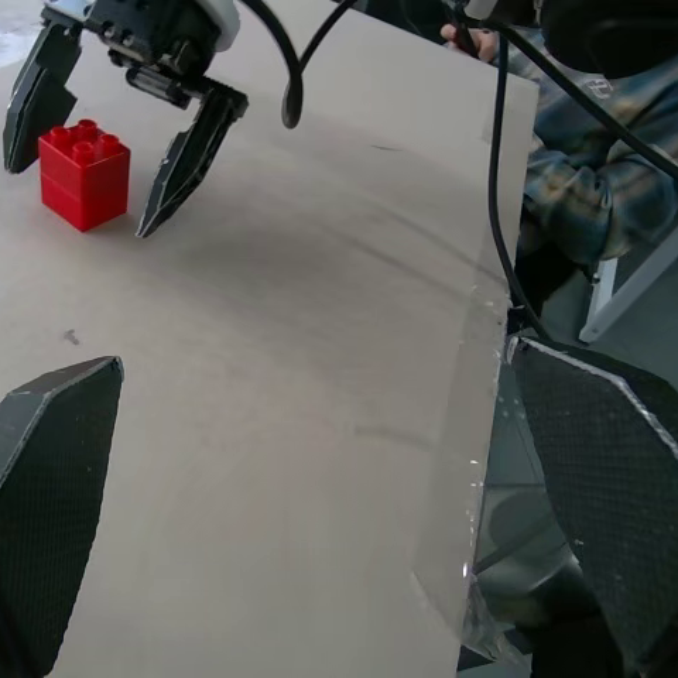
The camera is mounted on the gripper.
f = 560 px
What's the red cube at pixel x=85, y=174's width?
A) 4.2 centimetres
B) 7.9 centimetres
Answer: A) 4.2 centimetres
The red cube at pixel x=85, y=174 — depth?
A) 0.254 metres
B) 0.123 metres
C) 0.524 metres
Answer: A) 0.254 metres
